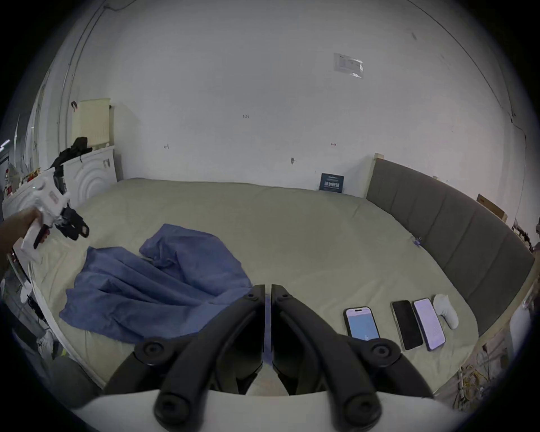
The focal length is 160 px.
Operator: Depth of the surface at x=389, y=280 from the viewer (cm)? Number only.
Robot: 35.9
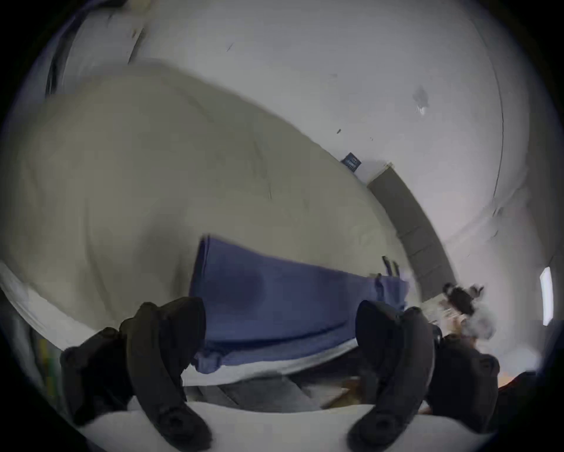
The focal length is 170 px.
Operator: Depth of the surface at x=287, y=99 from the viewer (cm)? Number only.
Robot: 87.9
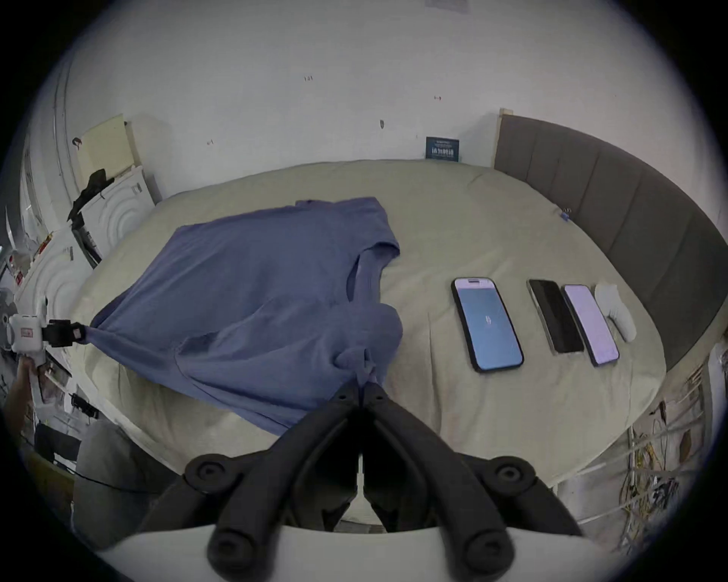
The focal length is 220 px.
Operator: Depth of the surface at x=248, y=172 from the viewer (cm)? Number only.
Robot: 99.2
